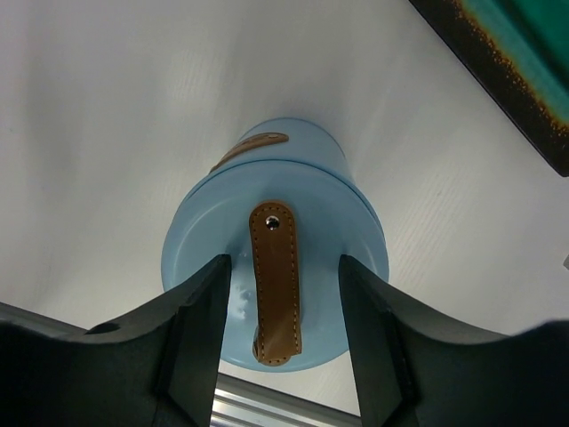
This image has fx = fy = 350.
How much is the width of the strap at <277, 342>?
~1.7 centimetres
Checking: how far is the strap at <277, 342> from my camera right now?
~15.0 centimetres
